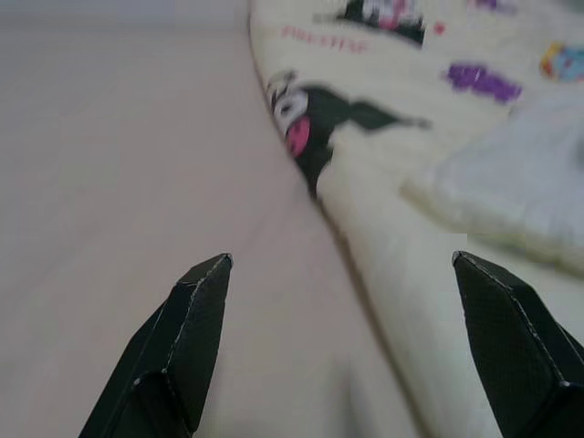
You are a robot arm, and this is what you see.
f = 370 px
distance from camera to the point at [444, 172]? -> 25.9 cm
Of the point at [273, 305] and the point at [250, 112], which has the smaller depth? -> the point at [273, 305]
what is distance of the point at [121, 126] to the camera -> 42.4 cm
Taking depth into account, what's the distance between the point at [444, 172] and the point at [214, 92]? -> 35.7 cm
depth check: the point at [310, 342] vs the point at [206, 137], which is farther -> the point at [206, 137]
